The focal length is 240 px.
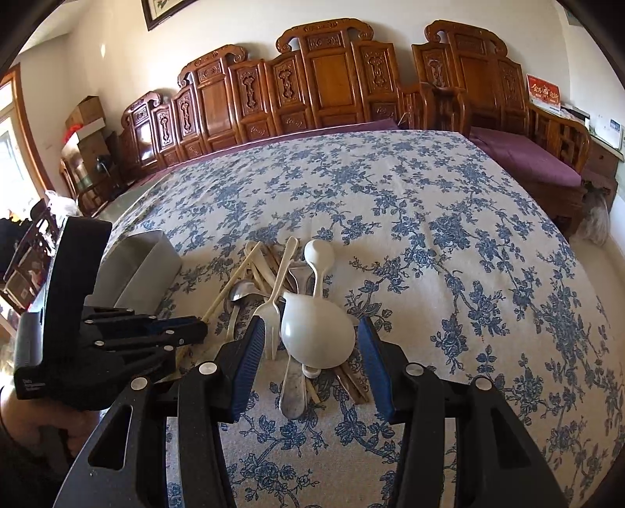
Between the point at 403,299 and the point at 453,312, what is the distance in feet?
0.154

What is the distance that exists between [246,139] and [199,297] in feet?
4.215

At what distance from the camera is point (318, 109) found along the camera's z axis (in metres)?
1.087

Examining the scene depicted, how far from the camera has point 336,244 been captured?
0.267m

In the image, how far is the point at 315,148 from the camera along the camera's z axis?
530 millimetres

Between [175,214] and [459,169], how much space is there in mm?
552

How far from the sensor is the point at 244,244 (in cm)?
30.3

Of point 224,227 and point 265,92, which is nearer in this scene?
point 224,227

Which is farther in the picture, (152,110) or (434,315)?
(152,110)

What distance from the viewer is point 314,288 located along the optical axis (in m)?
0.209

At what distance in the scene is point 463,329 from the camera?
163 millimetres

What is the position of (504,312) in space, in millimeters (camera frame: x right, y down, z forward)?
(173, 43, 160)

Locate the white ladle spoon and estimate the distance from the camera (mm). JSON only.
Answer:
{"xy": [316, 332], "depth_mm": 166}

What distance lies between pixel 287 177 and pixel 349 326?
13.42 inches

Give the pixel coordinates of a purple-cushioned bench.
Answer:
[539,164]

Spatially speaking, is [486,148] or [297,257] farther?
[486,148]

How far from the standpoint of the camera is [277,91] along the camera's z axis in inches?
42.05

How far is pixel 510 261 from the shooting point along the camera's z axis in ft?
0.637

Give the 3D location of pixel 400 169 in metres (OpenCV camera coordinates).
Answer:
(0.156, -0.165, 0.377)
